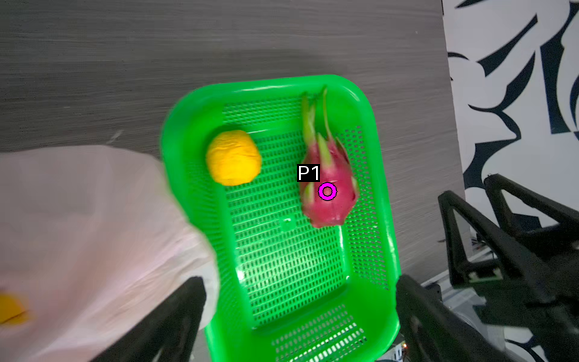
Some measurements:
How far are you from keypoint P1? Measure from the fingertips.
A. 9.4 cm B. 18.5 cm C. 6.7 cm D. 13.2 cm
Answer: B
